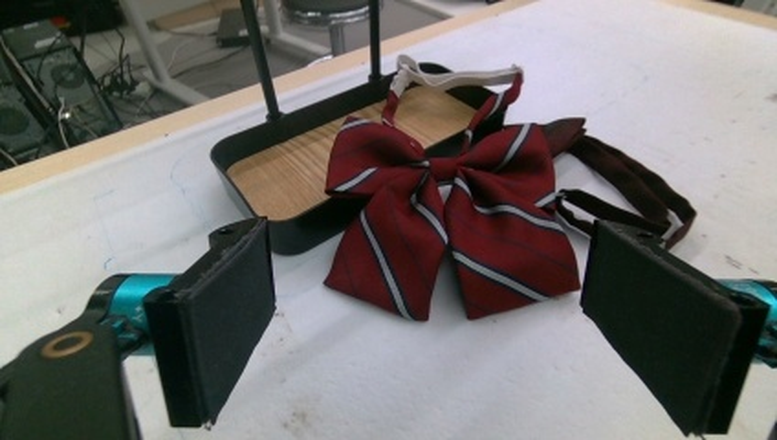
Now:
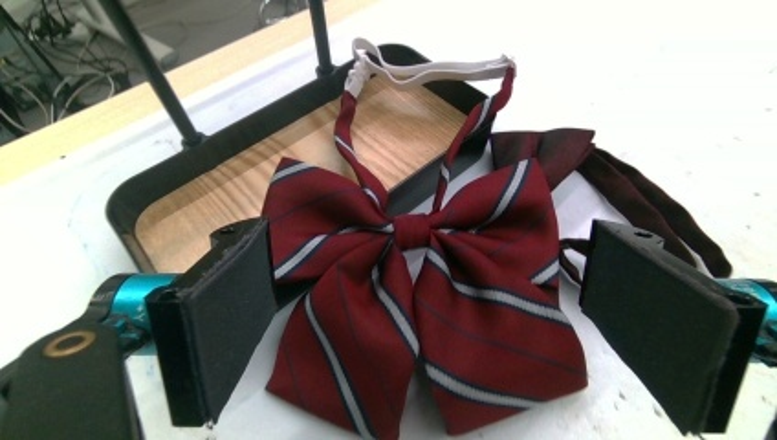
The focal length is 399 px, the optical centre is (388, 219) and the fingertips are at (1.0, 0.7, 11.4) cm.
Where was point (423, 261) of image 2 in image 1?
[451, 187]
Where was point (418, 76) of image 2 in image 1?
[447, 80]
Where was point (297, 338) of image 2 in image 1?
[352, 241]
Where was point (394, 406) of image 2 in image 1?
[429, 284]
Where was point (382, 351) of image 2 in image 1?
[420, 242]
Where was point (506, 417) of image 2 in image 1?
[516, 308]
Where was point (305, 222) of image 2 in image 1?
[361, 158]
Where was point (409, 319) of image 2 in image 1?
[442, 223]
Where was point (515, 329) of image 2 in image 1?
[523, 231]
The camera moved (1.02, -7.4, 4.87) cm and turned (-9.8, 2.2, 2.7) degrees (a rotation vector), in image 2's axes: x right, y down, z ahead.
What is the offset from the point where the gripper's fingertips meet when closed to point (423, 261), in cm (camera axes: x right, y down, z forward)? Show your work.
Match in image 1: (451, 187)
Lens distortion: small
With the camera's turn undone = (451, 187) rotated by (9.8, -2.2, -2.7) degrees = (434, 114)
Disparity in y = 114 − 261 = -147 px
Pixels from centre = 114 − 219 = -105 px
Depth = (focal length × move down − pixels from centre × move ahead) ÷ disparity = (399 × (-7.4) − (-105) × 4.87) ÷ (-147) = (-2952.6 − (-511.35)) ÷ (-147) = -2441.25 ÷ (-147) = 16.6 cm
Right of the camera = (x − centre x) × depth ÷ focal length = (423 − 388) × 16.6 ÷ 399 = 1.5 cm
Down from the camera = (y − centre y) × depth ÷ focal length = (261 − 219) × 16.6 ÷ 399 = 1.7 cm
Offset = (right, down, depth) − fingertips = (1.5, 1.7, 16.6) − (1.0, 0.7, 11.4) = (0.5, 1.0, 5.2) cm
Is that point where the fingertips would close? no
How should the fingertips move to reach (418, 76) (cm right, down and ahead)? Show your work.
Match in image 1: (447, 80)
Lens distortion: small
With the camera's turn undone = (447, 80) rotated by (9.8, -2.2, -2.7) degrees = (427, -4)
Disparity in y = -4 − 76 = -80 px
Pixels from centre = -4 − 219 = -223 px
Depth = (focal length × move down − pixels from centre × move ahead) ÷ disparity = (399 × (-7.4) − (-223) × 4.87) ÷ (-80) = (-2952.6 − (-1086.01)) ÷ (-80) = -1866.59 ÷ (-80) = 23.3 cm
Right of the camera = (x − centre x) × depth ÷ focal length = (418 − 388) × 23.3 ÷ 399 = 1.8 cm
Down from the camera = (y − centre y) × depth ÷ focal length = (76 − 219) × 23.3 ÷ 399 = -8.4 cm
Offset = (right, down, depth) − fingertips = (1.8, -8.4, 23.3) − (1.0, 0.7, 11.4) = (0.8, -9.1, 11.9) cm
Is that point where the fingertips would close? no
